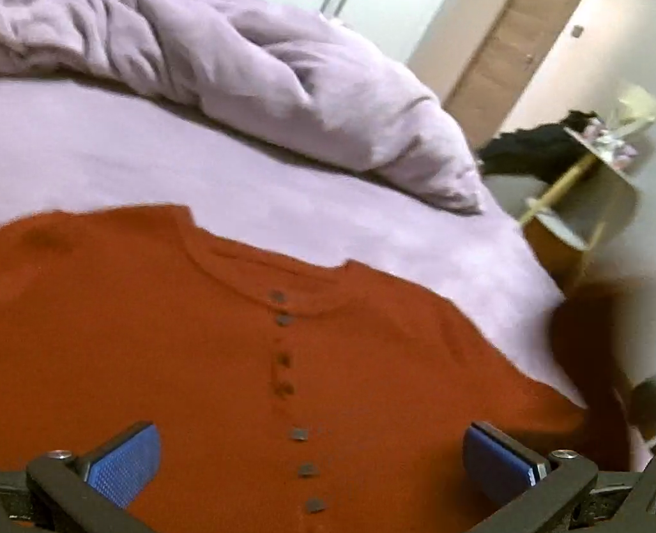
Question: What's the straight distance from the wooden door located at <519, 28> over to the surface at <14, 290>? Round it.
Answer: 387 cm

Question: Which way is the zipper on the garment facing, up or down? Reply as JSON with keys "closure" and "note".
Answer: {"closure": "buttons", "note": "There's no zipper in view; the garment has a row of buttons down the front, facing up."}

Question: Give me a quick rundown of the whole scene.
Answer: A rust-red buttoned top is laid out on a bed with light purple bedding, with a bunched-up duvet behind it. Two gripper fingers with blue pads show at the bottom, and there's a dark blur at the right by the sleeve. In the background are a wooden door and a small stand with dark fabric and what look like flowers.

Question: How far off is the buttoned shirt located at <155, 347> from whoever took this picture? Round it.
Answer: 29 cm

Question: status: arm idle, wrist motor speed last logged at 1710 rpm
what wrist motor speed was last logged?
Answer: The last logged wrist motor speed was 1710 rpm.

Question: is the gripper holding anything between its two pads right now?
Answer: No, the pads are apart.

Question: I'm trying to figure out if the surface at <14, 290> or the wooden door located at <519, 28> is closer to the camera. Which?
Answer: The surface at <14, 290>

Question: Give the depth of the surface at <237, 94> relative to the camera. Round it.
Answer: 59 cm

